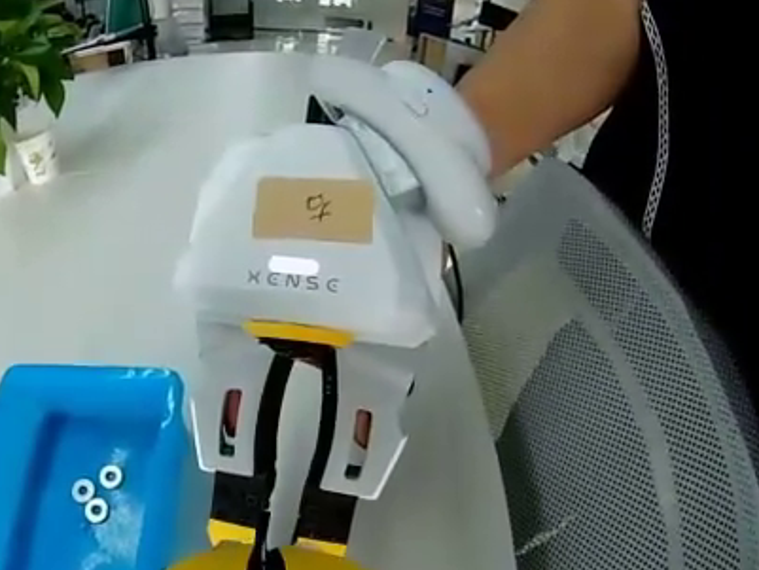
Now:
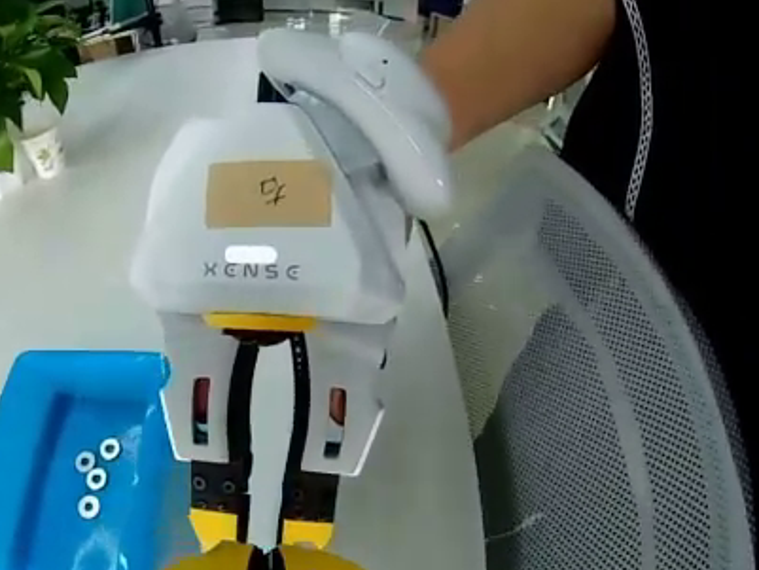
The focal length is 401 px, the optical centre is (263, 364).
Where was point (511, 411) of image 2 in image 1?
[532, 423]
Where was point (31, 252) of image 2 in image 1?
[21, 260]
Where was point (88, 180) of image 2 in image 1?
[82, 188]
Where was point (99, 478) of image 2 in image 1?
[99, 509]
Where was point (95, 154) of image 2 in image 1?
[88, 162]
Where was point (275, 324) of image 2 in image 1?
moved
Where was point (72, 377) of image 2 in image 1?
[67, 396]
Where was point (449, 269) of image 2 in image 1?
[466, 282]
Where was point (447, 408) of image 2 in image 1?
[470, 427]
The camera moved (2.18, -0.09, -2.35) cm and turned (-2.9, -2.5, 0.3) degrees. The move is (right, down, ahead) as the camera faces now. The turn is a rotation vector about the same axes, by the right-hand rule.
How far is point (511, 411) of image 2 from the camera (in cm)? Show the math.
Match in image 1: (532, 423)
Lens distortion: too large to triangulate
Depth by eye: about 26.6 cm
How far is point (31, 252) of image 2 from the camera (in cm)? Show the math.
Match in image 1: (21, 260)
Lens distortion: too large to triangulate
Depth by eye: about 40.6 cm
